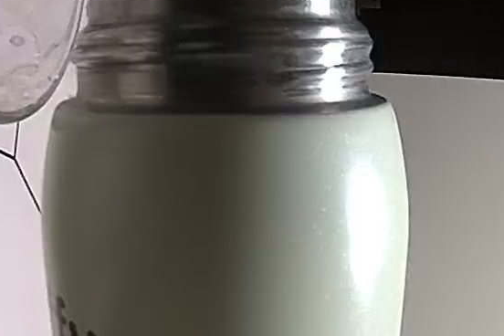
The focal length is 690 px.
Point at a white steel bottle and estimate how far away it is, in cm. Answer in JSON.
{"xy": [225, 172], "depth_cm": 8.5}
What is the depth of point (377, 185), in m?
0.093
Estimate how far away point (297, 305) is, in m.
0.091
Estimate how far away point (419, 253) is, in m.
1.387
